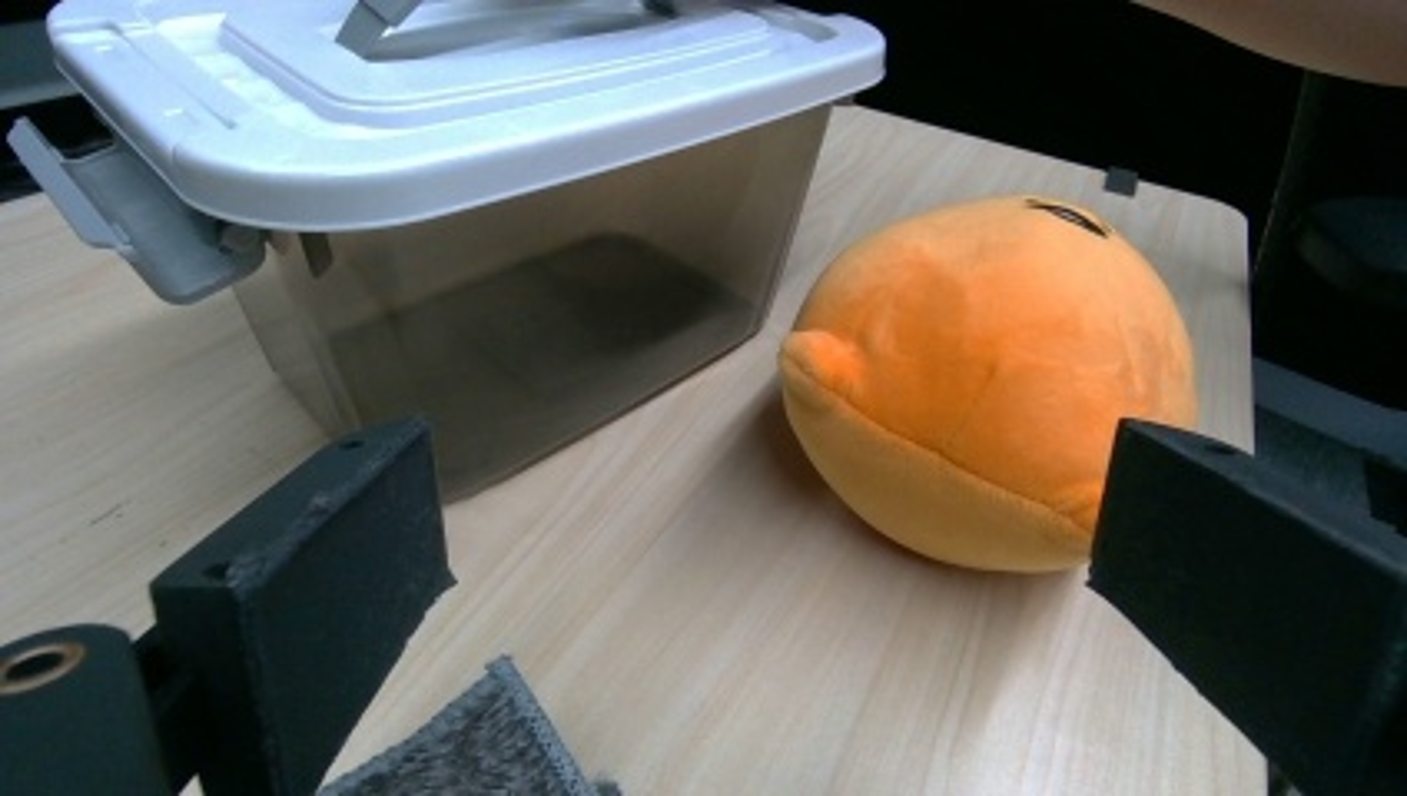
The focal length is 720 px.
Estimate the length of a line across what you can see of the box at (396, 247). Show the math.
Actual size ≈ 22.2 cm
Endpoints: (114, 247), (788, 247)
Size in the image = 788 - 114 = 674 px
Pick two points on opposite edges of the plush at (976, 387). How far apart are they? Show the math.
Actual size ≈ 12.3 cm
Endpoints: (868, 523), (1107, 225)
Size in the image = √((1107 - 868)² + (523 - 225)²) = 382 px
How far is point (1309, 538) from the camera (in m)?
0.07
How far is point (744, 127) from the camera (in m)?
0.22
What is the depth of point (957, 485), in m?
0.20
